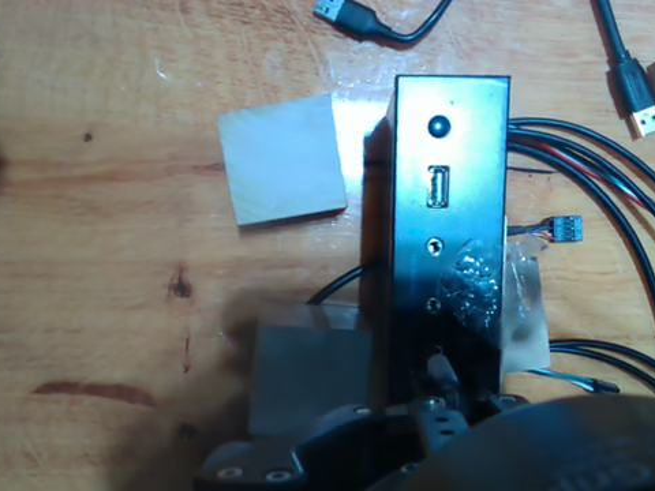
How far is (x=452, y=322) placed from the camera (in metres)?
0.228

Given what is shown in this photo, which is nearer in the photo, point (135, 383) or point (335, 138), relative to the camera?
point (335, 138)

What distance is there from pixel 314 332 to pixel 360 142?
0.104 meters

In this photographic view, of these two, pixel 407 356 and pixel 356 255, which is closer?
pixel 407 356

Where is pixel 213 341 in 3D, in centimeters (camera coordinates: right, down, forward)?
(-5.7, 4.9, 31.3)

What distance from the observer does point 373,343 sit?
258 mm

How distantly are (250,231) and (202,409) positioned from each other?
0.094m

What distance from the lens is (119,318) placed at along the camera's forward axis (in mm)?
313

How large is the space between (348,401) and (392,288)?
2.27 inches

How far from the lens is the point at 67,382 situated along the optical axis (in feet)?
1.032

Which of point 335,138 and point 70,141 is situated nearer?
point 335,138

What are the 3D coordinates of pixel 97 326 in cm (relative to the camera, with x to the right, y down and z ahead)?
(-11.5, 4.1, 31.3)

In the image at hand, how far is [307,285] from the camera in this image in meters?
0.311

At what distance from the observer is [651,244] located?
0.309 meters

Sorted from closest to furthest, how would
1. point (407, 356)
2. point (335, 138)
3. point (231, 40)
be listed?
1. point (407, 356)
2. point (335, 138)
3. point (231, 40)

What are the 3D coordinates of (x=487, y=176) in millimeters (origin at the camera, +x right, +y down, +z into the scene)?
(59, -25, 227)

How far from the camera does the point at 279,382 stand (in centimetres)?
25.6

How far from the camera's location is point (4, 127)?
12.17 inches

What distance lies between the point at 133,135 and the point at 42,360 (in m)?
0.122

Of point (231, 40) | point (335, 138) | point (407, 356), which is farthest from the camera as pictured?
point (231, 40)

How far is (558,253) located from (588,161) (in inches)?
1.87

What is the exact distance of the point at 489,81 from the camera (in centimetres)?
22.5

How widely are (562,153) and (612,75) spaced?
45 millimetres
